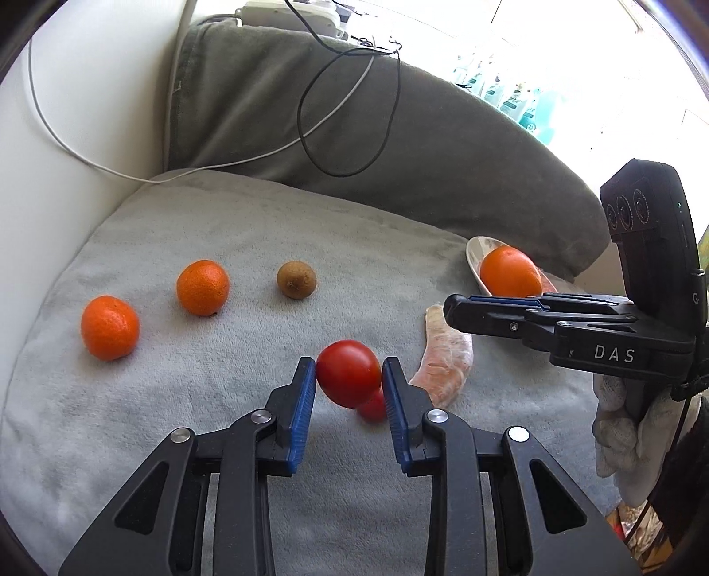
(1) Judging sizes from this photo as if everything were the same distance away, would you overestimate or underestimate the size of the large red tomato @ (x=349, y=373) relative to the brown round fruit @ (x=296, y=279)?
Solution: Overestimate.
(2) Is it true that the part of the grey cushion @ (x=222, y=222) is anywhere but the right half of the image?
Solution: Yes.
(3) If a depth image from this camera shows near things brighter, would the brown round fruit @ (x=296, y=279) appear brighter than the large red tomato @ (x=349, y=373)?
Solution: No.
